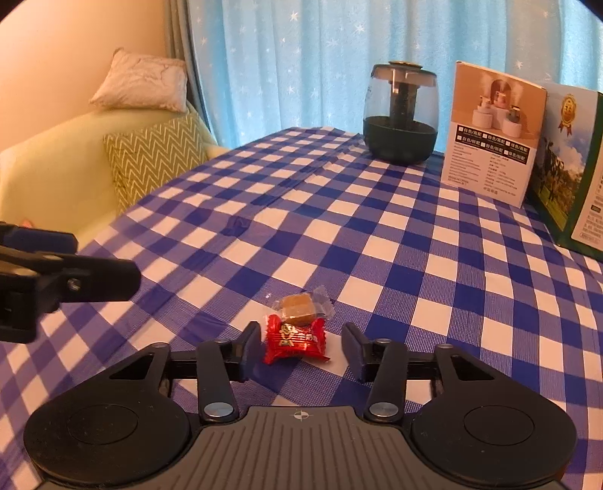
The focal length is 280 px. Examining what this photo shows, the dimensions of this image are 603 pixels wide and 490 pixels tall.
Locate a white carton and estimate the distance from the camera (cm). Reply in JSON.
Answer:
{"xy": [493, 136], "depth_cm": 28.5}

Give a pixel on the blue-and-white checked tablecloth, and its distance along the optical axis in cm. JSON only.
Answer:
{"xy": [376, 234], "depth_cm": 25.9}

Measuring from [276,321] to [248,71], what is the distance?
108.7 centimetres

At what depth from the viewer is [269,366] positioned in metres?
0.162

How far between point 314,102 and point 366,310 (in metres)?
0.816

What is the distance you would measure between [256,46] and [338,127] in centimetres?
47.7

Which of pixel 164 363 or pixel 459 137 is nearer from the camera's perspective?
pixel 164 363

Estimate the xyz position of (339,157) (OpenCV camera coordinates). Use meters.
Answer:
(0.063, -0.165, 0.430)

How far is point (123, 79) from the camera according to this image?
32.85 inches

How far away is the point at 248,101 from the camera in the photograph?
0.997 meters

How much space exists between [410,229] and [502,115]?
0.728ft

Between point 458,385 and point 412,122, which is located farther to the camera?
point 412,122

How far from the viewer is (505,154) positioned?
11.29 inches

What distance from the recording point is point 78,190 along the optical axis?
834mm

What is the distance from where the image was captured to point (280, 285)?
215 mm

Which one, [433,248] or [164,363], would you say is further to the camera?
[433,248]

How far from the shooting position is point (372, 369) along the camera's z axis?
0.092m

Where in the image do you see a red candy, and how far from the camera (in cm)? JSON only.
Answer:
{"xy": [292, 339], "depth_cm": 15.9}

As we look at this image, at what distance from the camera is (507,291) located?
194 mm

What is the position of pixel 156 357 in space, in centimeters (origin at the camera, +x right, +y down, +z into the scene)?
(-4.5, 3.0, 7.7)
